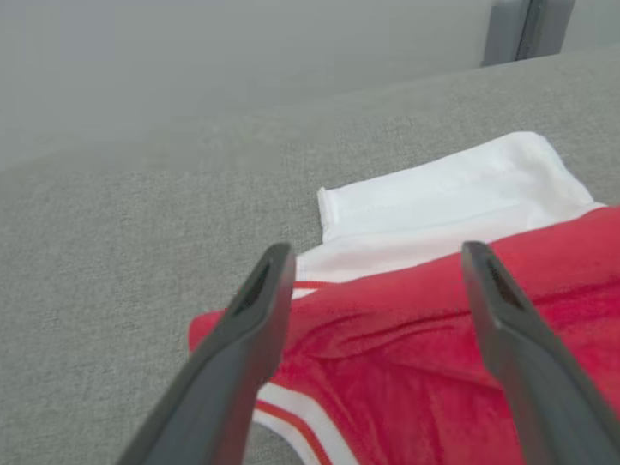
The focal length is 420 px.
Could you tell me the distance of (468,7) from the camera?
50.3 centimetres

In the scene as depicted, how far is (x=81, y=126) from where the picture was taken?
0.64 metres

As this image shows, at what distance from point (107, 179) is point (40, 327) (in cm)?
9.2

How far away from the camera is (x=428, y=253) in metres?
0.17

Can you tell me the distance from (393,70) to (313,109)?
365mm

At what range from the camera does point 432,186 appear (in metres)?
0.20

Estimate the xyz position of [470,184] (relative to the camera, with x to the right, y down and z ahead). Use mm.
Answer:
(77, -23, 190)

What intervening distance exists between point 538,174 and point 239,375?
0.16 meters

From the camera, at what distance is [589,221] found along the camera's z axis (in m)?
0.15

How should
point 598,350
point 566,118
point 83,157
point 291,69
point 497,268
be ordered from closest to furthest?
point 497,268, point 598,350, point 566,118, point 83,157, point 291,69

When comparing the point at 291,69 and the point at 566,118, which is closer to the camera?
the point at 566,118

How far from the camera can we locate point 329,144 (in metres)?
0.24

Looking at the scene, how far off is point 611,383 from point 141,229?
0.736ft

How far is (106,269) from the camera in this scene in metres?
0.23

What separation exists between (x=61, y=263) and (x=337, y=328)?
158 mm

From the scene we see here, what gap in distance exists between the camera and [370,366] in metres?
0.16

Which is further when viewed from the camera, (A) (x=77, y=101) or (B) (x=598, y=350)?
(A) (x=77, y=101)

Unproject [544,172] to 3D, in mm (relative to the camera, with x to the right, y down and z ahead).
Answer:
(107, -28, 175)

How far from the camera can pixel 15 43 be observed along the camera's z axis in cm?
53.3

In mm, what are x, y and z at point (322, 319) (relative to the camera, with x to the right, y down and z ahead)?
(5, 32, 158)

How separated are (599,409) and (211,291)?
0.557 feet

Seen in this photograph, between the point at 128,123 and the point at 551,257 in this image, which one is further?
the point at 128,123

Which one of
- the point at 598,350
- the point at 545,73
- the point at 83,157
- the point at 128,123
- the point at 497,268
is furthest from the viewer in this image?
the point at 128,123
